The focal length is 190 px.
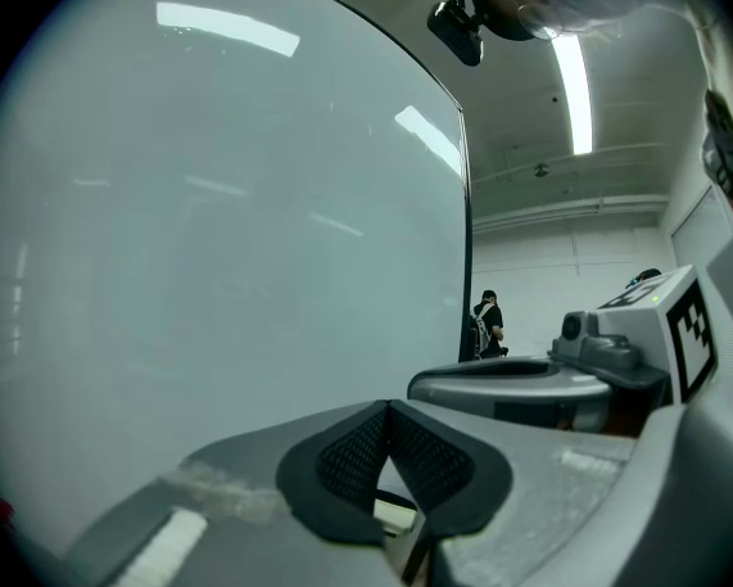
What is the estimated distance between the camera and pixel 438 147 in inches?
8.96

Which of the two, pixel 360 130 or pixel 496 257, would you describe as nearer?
pixel 360 130

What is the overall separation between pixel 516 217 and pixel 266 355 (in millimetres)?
2860

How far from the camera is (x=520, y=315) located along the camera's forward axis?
187.1cm

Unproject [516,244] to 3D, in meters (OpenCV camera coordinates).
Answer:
(1.883, -0.632, 2.013)

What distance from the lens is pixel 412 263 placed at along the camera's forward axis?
0.650 ft

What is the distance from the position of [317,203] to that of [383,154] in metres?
0.097

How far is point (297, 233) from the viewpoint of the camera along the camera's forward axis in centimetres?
13.4

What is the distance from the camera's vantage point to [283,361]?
0.425 ft

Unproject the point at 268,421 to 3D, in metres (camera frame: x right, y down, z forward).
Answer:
(-0.074, 0.095, 0.121)

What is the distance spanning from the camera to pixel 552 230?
5.457 feet

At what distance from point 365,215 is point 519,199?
278.4cm

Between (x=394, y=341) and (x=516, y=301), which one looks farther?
(x=516, y=301)

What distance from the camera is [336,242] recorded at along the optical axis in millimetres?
151

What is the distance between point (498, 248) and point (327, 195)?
275.9 cm

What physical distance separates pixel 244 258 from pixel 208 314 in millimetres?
42

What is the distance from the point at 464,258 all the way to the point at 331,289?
0.200 m

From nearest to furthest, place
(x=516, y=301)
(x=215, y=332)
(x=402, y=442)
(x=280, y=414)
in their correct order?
1. (x=402, y=442)
2. (x=215, y=332)
3. (x=280, y=414)
4. (x=516, y=301)

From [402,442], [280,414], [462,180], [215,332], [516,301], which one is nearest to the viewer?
[402,442]

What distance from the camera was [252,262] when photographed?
0.118 m

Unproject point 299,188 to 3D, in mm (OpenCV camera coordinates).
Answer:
(-51, -79, 133)

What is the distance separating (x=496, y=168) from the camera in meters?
1.744
